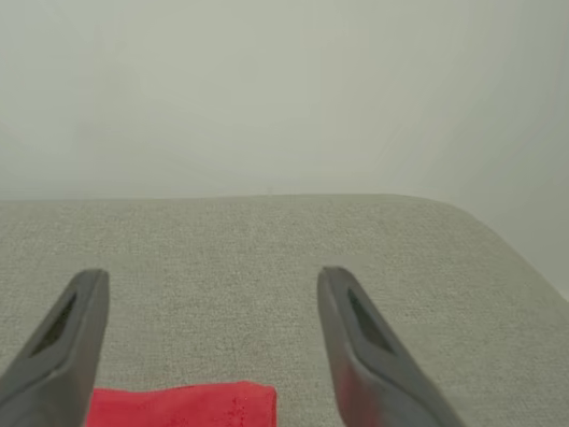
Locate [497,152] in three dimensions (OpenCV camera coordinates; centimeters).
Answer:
(24.7, -7.1, 64.5)

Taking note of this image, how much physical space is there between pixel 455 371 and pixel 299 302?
9.0 centimetres

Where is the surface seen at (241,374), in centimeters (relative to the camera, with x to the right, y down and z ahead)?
(-2.1, 7.9, 25.4)

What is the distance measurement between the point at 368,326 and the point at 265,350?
189mm

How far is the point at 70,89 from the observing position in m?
0.51

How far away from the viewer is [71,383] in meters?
0.08

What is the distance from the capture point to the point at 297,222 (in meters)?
0.40

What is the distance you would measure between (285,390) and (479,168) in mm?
483

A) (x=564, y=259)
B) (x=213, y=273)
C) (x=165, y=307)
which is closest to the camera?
(x=165, y=307)

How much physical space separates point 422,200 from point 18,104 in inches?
15.70

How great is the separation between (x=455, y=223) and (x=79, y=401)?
40.6cm

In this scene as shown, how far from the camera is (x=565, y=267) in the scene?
0.77 m

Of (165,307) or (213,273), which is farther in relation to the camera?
(213,273)

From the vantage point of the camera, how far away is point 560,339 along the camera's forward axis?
33.1 centimetres

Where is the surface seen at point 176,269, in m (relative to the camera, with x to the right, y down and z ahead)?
(-0.067, 0.035, 0.322)

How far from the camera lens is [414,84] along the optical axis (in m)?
0.58

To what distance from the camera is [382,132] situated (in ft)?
1.97

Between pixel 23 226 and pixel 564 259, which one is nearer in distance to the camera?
pixel 23 226

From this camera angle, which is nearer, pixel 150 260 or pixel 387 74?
pixel 150 260

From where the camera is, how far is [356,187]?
0.63 meters

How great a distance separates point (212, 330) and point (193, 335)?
0.01 meters

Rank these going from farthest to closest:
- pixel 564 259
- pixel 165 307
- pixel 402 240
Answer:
pixel 564 259, pixel 402 240, pixel 165 307

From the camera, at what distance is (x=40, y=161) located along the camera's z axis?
21.13 inches
